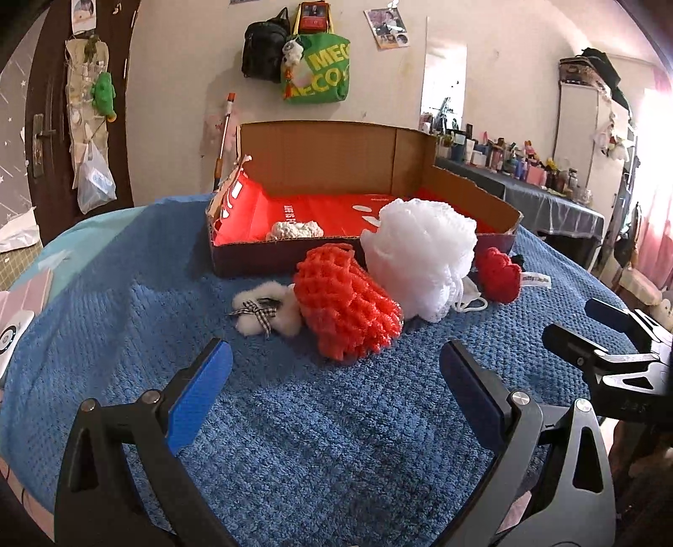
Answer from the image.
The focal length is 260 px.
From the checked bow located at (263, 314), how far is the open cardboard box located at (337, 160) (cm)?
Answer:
Around 34.6 centimetres
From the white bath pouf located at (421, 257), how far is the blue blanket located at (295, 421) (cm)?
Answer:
Around 12.3 centimetres
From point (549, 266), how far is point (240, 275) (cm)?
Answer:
Around 41.8 centimetres
